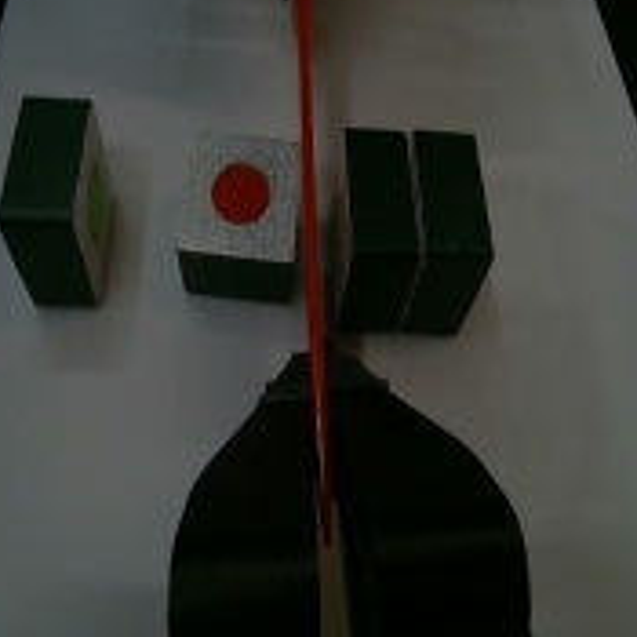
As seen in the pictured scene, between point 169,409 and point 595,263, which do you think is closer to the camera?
point 169,409

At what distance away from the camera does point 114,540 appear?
0.15 metres

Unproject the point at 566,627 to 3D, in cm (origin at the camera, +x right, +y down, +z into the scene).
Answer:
(6.4, 6.0, 14.9)

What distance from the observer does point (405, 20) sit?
24.5 centimetres

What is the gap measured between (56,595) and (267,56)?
0.17 m

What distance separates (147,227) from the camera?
18.8 cm

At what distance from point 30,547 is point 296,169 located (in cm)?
10.7

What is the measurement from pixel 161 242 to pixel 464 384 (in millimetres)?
104

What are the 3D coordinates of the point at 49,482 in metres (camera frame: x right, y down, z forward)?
(-0.073, 0.033, 0.150)

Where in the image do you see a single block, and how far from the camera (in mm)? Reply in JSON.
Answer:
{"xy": [52, 202], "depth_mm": 146}

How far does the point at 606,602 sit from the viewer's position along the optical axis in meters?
0.15

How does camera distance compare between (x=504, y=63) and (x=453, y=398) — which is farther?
(x=504, y=63)

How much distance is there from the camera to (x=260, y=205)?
16.5 cm

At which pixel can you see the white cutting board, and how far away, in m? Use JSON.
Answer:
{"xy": [580, 482], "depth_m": 0.166}

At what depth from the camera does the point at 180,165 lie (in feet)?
0.66

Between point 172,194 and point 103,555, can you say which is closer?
point 103,555

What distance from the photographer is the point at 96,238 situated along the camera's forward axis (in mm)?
168

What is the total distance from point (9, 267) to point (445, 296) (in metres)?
0.14

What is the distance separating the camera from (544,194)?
212 mm
